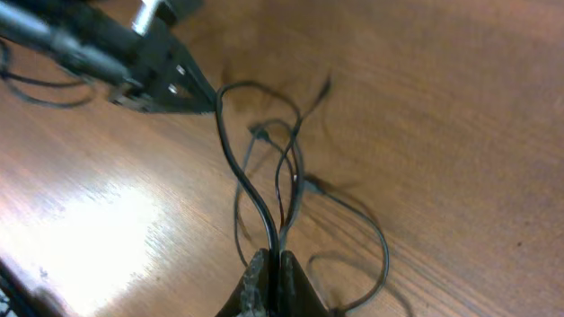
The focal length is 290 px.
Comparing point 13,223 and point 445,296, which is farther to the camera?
point 13,223

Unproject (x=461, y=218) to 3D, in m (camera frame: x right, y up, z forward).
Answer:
(0.171, -0.058, 0.280)

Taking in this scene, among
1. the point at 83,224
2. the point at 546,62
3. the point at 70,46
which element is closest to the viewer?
the point at 70,46

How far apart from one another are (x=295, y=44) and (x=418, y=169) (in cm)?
20.1

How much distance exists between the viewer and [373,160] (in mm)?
310

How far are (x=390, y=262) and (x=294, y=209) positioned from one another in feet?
0.36

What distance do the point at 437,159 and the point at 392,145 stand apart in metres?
0.04

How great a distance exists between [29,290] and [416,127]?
0.57 metres

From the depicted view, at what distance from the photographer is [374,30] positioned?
1.075 feet

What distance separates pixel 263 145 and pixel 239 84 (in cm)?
8.6

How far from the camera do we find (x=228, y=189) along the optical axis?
0.35 meters

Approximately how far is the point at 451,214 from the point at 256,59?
0.909 feet

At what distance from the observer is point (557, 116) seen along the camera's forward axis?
0.882 feet

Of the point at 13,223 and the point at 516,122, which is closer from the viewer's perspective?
the point at 516,122

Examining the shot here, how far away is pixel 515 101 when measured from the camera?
0.918 ft

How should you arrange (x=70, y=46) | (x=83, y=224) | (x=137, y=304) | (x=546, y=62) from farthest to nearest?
1. (x=83, y=224)
2. (x=137, y=304)
3. (x=546, y=62)
4. (x=70, y=46)

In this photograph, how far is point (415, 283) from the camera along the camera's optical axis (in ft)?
0.93

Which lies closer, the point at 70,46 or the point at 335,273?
the point at 70,46

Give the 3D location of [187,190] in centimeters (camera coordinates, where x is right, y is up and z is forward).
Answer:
(-12.1, -4.1, 36.9)

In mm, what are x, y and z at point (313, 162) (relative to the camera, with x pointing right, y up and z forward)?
(35, -5, 327)

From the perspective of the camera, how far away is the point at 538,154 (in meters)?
0.27

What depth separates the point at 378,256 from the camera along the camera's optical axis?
0.972ft

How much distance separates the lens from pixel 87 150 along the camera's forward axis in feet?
1.40
